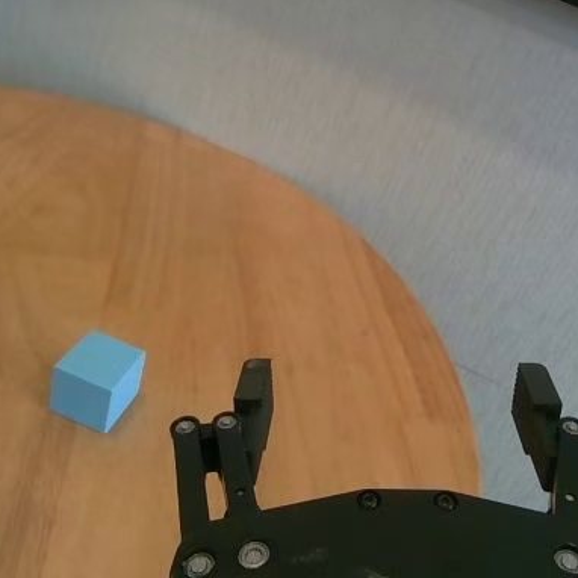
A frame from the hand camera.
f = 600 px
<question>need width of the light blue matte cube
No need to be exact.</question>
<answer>Probably around 0.04 metres.</answer>
